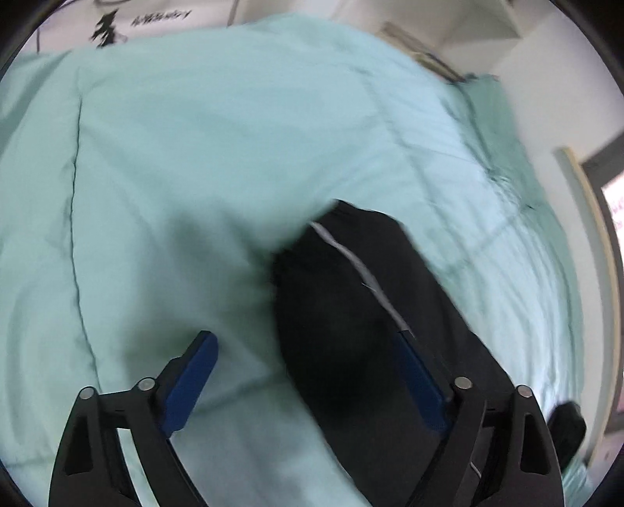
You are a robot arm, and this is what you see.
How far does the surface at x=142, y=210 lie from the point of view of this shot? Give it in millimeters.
around 116 millimeters
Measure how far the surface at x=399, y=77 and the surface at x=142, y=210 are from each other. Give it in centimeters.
around 44.9 centimeters
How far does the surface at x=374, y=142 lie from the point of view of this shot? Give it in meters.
around 0.226 meters
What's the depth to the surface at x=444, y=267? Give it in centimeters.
around 21.1 centimeters
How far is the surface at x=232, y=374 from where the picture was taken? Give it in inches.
around 4.6 inches
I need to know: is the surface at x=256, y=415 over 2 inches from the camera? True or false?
true
